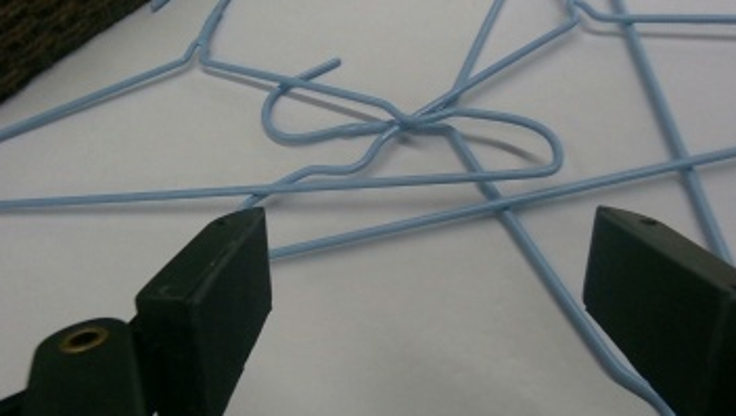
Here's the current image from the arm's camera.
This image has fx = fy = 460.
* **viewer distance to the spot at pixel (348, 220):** 21.1 centimeters
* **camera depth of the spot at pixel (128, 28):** 31.9 centimeters
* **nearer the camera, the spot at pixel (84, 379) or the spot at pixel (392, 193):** the spot at pixel (84, 379)
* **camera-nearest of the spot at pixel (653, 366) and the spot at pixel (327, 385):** the spot at pixel (653, 366)
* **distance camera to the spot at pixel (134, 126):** 26.8 centimeters
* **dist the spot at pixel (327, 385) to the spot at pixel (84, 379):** 12.7 centimeters
